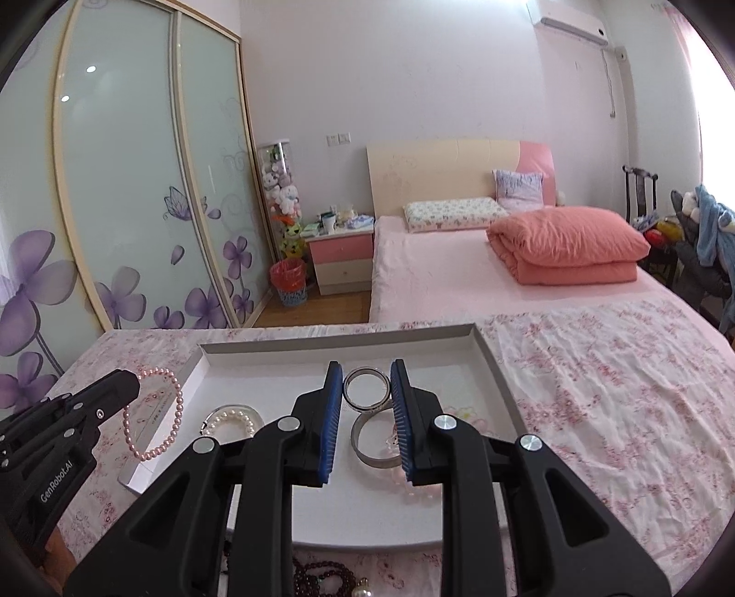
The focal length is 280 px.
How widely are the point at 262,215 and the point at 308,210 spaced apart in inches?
14.67

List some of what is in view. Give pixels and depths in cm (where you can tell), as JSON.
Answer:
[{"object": "pink floral cloth", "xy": [597, 391], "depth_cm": 19.8}, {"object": "white pearl bracelet", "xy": [230, 420]}, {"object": "tray", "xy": [340, 338], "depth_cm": 29.5}, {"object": "silver ring bangle", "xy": [366, 388]}]

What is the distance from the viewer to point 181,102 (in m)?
0.98

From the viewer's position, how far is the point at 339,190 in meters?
2.03

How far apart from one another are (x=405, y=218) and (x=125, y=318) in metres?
1.77

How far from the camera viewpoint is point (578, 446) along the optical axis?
15.9 cm

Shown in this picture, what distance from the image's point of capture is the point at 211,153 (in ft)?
4.50

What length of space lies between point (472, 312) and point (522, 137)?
176.3cm

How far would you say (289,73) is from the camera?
62.46 inches

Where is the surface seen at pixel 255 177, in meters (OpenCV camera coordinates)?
(-0.870, -0.942, 1.942)

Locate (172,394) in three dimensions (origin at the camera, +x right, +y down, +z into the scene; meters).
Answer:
(-0.209, 0.103, 0.238)

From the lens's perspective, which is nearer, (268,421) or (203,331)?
(268,421)

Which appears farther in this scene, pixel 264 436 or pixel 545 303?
pixel 545 303

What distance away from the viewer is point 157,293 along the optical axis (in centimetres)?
101.8

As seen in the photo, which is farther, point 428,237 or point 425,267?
point 428,237

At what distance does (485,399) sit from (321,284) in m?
1.86

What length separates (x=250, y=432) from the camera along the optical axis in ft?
0.71

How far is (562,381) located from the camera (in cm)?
22.0
